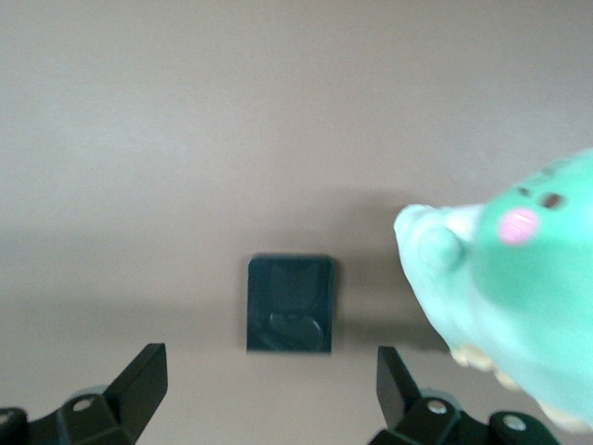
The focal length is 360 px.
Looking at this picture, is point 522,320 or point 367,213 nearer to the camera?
point 522,320

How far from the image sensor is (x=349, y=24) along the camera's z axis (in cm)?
29.5

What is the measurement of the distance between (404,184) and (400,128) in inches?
1.87

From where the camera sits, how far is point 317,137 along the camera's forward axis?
0.302 metres

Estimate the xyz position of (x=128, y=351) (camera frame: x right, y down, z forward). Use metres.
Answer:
(-0.151, 0.113, 0.315)

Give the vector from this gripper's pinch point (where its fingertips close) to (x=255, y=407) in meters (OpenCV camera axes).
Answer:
(-0.028, 0.105, 0.156)

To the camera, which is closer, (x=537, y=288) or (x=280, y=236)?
(x=537, y=288)

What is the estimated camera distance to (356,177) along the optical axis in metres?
0.304

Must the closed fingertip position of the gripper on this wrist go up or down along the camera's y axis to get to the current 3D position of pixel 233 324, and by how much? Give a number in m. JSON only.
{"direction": "down", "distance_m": 0.028}

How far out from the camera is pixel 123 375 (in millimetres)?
123

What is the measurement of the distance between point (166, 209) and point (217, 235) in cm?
4.9

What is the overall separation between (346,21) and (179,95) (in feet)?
0.496

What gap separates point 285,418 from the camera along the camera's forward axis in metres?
0.321

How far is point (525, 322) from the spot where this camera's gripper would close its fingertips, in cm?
11.2

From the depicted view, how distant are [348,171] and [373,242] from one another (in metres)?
0.064

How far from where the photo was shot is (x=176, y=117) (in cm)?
29.9

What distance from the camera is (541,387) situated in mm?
169

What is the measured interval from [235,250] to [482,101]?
0.802 ft

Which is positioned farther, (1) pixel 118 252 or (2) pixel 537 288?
(1) pixel 118 252

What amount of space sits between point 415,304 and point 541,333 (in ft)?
0.539

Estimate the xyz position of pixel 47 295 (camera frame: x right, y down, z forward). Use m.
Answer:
(-0.219, 0.062, 0.310)

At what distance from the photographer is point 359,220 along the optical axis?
308 mm

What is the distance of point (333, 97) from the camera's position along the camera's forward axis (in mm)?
299

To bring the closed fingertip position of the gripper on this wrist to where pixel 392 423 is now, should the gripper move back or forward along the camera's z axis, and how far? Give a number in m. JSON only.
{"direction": "back", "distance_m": 0.041}

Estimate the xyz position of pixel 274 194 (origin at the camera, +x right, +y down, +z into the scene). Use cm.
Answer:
(-2.0, -2.5, 30.5)
